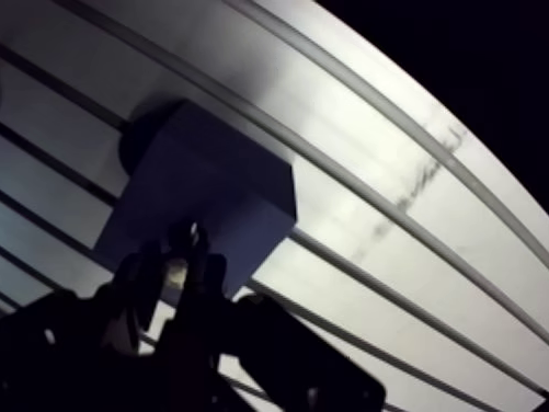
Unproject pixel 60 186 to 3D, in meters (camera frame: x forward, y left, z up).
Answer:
(0.260, 0.145, 0.014)

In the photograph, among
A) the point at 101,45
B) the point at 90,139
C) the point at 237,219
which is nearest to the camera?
the point at 237,219

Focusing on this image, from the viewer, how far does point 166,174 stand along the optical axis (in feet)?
0.59

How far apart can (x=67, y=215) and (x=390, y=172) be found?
0.22 meters

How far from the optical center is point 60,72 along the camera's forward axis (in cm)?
22.5

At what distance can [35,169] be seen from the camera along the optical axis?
0.834 feet

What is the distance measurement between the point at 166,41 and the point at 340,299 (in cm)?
21.0

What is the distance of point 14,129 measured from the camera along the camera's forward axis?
0.789 feet

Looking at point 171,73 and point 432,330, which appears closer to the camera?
point 171,73

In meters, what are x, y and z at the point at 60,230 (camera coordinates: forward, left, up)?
(0.281, 0.157, -0.018)

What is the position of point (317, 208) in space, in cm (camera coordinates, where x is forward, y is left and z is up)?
(26.6, -2.7, -0.2)

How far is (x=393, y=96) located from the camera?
23.4 centimetres

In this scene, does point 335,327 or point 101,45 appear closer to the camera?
point 101,45

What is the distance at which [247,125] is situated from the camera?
24.2 centimetres

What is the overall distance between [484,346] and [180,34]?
34.1 centimetres

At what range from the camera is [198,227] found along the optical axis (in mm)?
192

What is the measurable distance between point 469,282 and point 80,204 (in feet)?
0.95

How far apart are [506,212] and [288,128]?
0.17 m

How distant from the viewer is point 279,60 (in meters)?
0.23

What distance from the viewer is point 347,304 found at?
0.983 ft

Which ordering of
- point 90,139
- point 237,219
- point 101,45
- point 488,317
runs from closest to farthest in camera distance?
point 237,219 → point 101,45 → point 90,139 → point 488,317

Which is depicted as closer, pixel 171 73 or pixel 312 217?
pixel 171 73
